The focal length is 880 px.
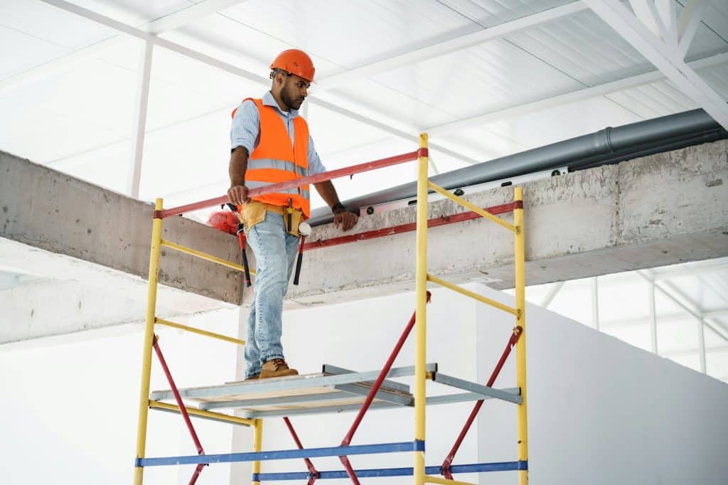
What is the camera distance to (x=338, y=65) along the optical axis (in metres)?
10.6

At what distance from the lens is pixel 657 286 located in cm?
1808

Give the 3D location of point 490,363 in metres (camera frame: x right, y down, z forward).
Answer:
(1.33, 1.27, 9.24)

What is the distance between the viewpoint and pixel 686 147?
22.0 ft

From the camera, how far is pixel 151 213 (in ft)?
26.6

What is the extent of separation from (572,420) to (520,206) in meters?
4.51

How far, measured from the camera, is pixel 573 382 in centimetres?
1069

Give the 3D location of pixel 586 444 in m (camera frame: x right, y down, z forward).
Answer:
(2.73, 2.47, 10.78)

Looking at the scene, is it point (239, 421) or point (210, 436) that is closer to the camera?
point (239, 421)

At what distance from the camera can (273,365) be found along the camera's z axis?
6.16 metres

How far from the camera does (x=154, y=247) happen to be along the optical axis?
7.05 metres

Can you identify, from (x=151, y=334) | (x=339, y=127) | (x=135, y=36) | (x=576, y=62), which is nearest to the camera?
(x=151, y=334)

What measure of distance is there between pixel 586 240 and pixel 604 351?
15.9 feet

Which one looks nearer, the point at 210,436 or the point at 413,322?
the point at 413,322

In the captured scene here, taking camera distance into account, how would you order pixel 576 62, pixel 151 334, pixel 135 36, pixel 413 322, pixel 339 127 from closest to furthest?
pixel 413 322, pixel 151 334, pixel 135 36, pixel 576 62, pixel 339 127

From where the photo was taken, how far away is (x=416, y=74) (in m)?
10.8

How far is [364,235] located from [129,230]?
6.96ft

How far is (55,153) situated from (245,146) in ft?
24.3

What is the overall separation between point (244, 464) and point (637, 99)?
6617 mm

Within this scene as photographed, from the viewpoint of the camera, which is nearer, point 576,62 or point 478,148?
point 576,62

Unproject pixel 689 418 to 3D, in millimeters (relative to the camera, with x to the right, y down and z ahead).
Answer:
(5023, 2712, 13555)

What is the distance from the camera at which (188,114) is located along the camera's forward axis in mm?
11906

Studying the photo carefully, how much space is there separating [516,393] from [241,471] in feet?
12.7
